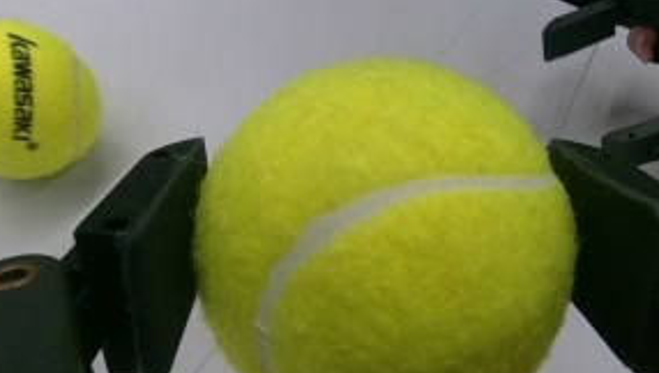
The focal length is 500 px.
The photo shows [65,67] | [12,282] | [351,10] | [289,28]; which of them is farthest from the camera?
[351,10]

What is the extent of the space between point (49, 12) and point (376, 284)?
321 millimetres

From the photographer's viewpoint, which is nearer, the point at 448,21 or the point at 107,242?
the point at 107,242

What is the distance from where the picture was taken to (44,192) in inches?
9.19

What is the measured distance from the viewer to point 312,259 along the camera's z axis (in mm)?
75

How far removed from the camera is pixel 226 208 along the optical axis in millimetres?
86

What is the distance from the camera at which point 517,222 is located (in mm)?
78

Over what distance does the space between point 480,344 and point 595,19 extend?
271 millimetres

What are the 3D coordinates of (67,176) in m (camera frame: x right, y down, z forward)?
(-0.124, -0.005, 0.240)

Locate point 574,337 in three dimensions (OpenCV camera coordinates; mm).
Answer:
(117, 72, 231)

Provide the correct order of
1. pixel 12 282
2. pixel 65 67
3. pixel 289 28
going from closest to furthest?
pixel 12 282 → pixel 65 67 → pixel 289 28

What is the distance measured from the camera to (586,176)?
0.093 m

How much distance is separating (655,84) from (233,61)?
0.311 metres

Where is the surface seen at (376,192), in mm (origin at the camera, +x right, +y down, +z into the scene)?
(7, 1, 75)

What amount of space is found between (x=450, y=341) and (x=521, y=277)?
1.5cm

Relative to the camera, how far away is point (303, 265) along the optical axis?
0.076 m

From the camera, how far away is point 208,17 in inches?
13.12

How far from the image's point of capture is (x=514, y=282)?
0.250ft

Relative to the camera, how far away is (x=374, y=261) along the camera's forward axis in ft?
0.240

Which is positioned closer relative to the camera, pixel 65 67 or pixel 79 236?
pixel 79 236

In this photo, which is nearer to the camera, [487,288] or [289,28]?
[487,288]

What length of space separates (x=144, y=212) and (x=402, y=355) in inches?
1.82
